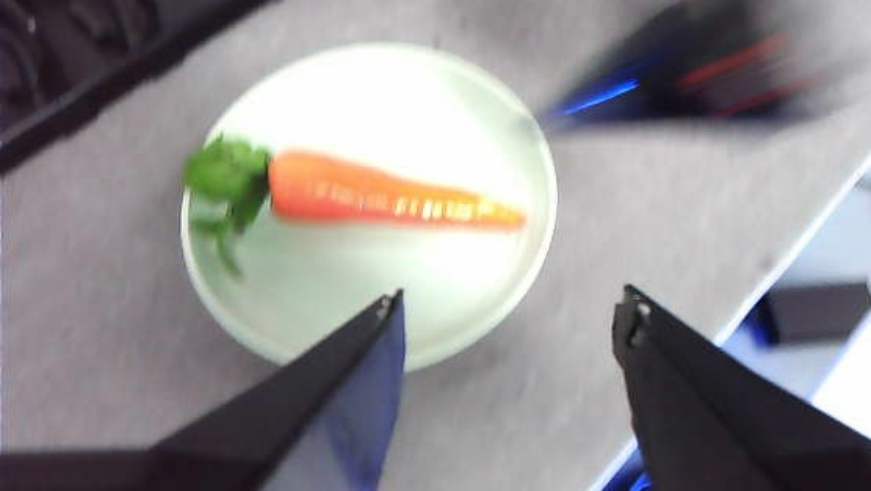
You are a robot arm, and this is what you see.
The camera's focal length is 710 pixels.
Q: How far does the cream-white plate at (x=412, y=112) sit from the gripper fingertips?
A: 330 millimeters
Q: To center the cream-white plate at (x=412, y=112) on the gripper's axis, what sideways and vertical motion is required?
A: left by 64 millimeters, down by 53 millimeters
